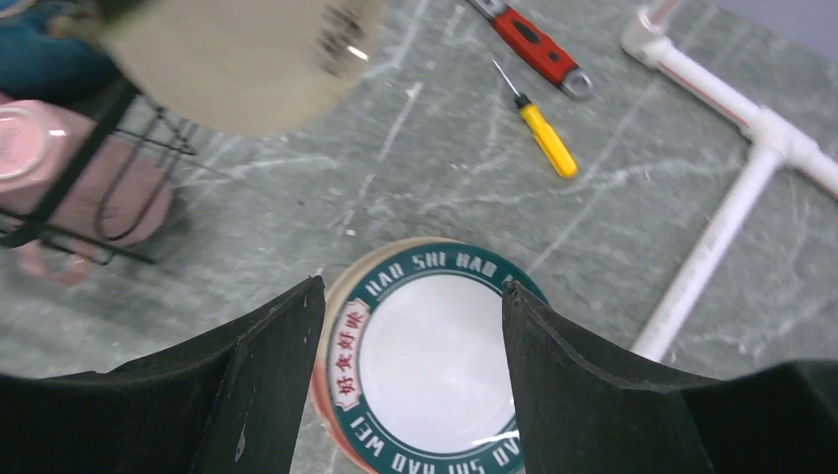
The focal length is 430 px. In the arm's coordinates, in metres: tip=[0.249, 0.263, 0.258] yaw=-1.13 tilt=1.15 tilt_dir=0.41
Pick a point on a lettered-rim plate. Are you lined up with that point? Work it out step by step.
Lettered-rim plate: at (501, 444)
Spot straight below the gripper: (402, 328)
Gap right in the picture ~ 0.082 m
Gap up in the picture ~ -0.093 m
Picture right, in the arm's axes = (cos(yaw), sin(yaw)) = (cos(-1.13), sin(-1.13)) = (0.427, -0.904)
Picture up, in the arm's axes = (-sin(yaw), cos(yaw)) = (0.904, 0.427)
Move = gap right * picture right + gap up * picture up = 0.082 * (0.427, -0.904) + (-0.093) * (0.904, 0.427) = (-0.049, -0.114) m
New position = tip + move = (0.249, 0.263) + (-0.049, -0.114) = (0.200, 0.149) m
Length of the move = sqrt((-0.049)**2 + (-0.114)**2) = 0.124 m
Lined up (within 0.02 m)? 0.124 >= 0.02, so no
